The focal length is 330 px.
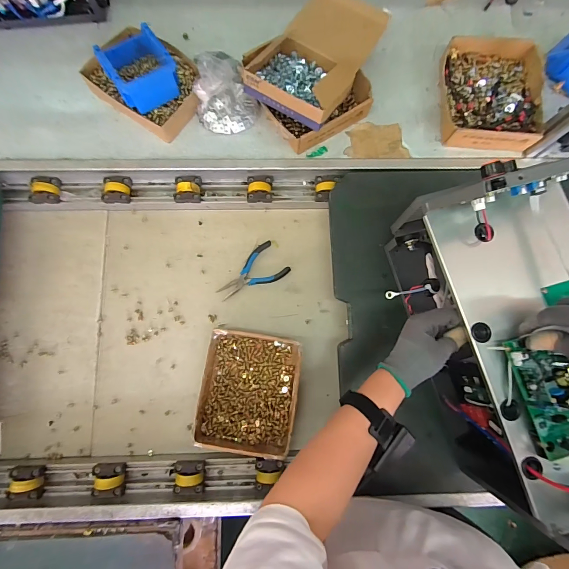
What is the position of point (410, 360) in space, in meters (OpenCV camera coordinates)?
(0.167, 0.100, 0.434)

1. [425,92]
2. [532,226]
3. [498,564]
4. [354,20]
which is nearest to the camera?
[498,564]

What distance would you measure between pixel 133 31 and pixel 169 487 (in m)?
0.909

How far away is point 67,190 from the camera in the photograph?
69.3 centimetres

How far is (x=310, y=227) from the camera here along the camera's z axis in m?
0.719

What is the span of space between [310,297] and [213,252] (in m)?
0.237

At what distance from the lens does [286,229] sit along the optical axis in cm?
72.5

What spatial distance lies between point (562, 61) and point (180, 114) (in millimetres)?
797

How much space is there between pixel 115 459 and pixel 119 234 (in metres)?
0.451

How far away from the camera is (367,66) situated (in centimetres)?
71.9

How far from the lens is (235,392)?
0.657m

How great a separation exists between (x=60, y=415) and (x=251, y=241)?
0.521 metres

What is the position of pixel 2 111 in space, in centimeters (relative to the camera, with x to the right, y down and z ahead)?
(-57.9, -35.6, 67.3)

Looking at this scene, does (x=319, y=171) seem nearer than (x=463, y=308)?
No

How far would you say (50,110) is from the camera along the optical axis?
0.667m

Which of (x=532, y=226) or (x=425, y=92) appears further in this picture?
(x=425, y=92)

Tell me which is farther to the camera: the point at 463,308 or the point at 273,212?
the point at 273,212

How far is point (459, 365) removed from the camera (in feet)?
1.959

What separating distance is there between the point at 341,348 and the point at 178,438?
0.366 metres

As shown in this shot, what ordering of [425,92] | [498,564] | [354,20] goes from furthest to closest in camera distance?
[425,92], [354,20], [498,564]

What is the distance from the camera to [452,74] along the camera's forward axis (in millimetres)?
683

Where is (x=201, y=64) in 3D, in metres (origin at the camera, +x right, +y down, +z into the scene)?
(-0.142, -0.377, 0.560)

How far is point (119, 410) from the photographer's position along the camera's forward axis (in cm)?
66.1
